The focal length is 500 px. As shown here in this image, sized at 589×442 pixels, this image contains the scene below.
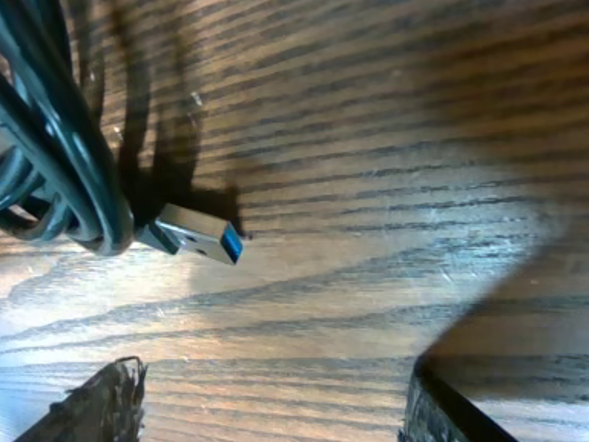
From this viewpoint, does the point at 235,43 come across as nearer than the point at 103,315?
Yes

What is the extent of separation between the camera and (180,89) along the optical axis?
0.08m

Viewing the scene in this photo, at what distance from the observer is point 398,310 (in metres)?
0.09

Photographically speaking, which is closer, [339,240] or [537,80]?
[537,80]

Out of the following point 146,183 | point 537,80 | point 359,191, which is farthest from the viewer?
point 146,183

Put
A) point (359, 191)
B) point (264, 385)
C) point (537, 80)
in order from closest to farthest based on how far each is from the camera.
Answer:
point (537, 80) < point (359, 191) < point (264, 385)

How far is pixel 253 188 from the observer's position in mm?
86

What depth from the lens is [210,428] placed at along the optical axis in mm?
159

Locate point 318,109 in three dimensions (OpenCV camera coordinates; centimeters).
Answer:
(0.3, -1.6, 7.1)

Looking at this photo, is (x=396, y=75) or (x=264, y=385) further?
(x=264, y=385)

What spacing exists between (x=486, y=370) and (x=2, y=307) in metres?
0.17

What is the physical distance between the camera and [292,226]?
0.09 m

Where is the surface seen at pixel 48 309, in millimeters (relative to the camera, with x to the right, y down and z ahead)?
(-81, 29, 161)

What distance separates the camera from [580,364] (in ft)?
0.26

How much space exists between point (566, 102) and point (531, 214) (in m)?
0.02

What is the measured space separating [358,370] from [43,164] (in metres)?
0.07

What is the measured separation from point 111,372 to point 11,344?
0.482 feet

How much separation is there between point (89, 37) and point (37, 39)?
20mm

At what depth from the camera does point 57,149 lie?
0.239ft

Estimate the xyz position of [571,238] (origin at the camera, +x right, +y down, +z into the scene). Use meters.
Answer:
(0.036, 0.002, 0.066)

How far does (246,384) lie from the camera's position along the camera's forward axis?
13.0 centimetres

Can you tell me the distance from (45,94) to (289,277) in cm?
5.3

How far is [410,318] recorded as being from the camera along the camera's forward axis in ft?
0.29
